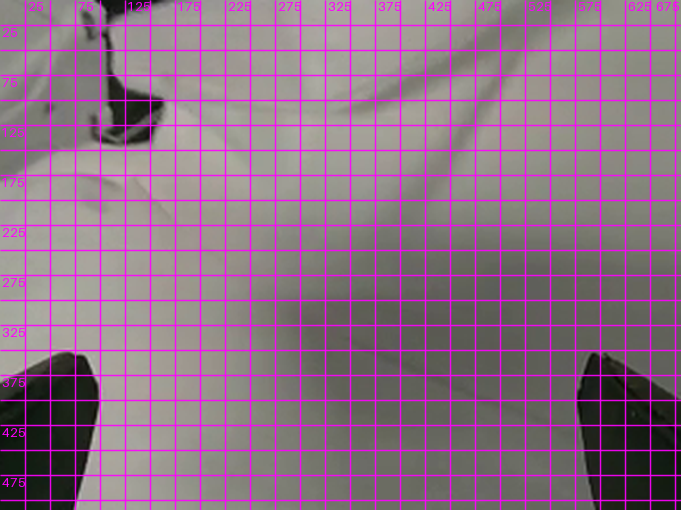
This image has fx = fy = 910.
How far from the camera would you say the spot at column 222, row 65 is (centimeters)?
~20.0 centimeters
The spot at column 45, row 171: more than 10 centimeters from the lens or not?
yep
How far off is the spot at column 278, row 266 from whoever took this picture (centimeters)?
~21.0 centimeters
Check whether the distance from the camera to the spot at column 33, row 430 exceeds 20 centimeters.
nope
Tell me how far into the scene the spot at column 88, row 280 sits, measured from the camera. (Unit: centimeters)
~22.7 centimeters
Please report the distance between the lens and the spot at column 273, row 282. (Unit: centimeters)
~21.2 centimeters
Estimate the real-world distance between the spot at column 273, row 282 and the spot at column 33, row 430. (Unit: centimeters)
~9.3 centimeters
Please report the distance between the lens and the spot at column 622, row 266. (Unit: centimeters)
~18.6 centimeters
